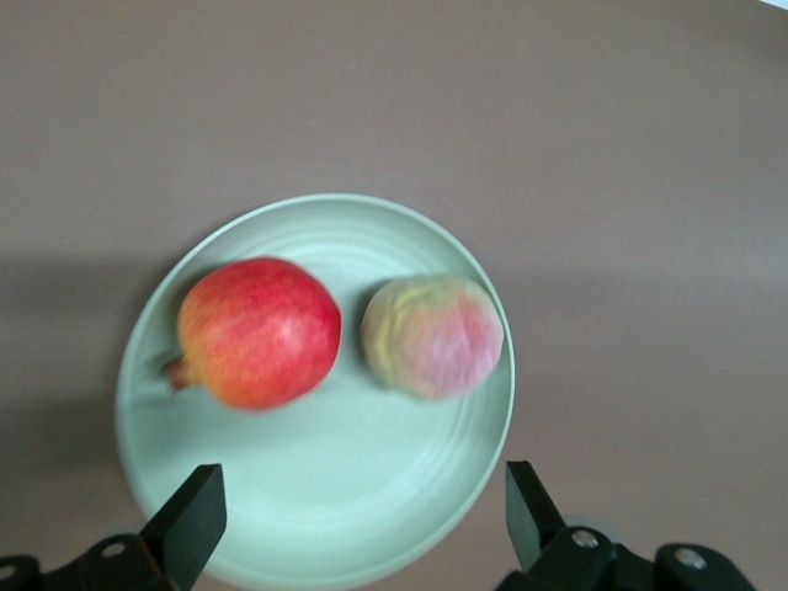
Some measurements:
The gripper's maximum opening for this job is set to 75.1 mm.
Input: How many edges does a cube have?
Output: A cube has twelve edges.
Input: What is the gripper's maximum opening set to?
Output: 75.1 mm
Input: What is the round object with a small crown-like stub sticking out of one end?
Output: It looks like a pomegranate.
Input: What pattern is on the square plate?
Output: The plate is round, not square, and has no printed pattern.
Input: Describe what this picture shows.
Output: A red pomegranate and a pink and yellow-green peach-like fruit sit on a pale green plate on a greyish-brown surface, with two black gripper fingers at the bottom edge.
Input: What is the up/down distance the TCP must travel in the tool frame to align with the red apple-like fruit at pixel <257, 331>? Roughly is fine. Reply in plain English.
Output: I'd say 37 millimeters up.
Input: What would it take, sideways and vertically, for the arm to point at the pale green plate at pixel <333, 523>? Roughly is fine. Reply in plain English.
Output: The offset is 27 millimeters left and 93 millimeters down.
